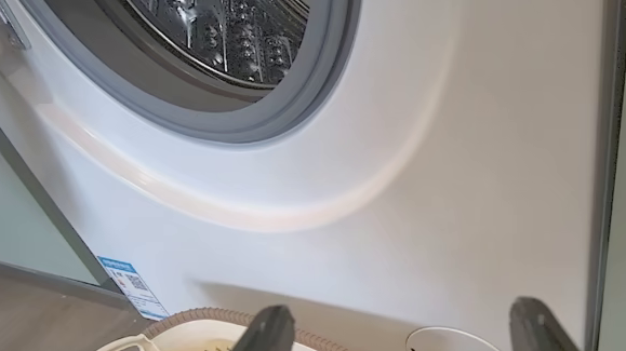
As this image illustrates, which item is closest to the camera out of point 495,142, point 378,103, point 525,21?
point 525,21

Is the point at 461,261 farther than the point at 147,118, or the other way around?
the point at 147,118

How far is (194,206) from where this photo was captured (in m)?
0.53

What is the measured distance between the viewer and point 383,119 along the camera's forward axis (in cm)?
36.2

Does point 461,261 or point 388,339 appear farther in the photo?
point 388,339

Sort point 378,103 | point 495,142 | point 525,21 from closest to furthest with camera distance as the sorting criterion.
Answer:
point 525,21
point 495,142
point 378,103

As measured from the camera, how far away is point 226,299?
0.61 metres

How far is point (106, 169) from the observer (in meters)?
0.56

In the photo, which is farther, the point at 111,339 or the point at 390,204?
the point at 111,339

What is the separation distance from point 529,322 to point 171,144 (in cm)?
45.9

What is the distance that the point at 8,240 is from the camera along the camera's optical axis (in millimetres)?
830

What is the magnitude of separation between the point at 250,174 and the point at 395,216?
148 mm

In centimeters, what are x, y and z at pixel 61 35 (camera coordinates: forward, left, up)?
(49.2, 20.5, 11.4)

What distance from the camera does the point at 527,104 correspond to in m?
0.28

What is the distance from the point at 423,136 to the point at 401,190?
5.1cm

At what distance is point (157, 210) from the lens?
55.9cm

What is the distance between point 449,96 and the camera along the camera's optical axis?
1.015 ft

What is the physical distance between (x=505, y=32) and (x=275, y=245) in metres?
0.29

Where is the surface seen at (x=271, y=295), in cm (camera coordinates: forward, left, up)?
(55.1, 4.3, -12.5)

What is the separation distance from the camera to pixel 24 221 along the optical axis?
75.2 centimetres

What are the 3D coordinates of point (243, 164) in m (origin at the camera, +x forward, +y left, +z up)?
(0.476, 0.058, 0.007)

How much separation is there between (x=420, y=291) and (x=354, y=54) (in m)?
0.20

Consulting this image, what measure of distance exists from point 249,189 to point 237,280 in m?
0.13
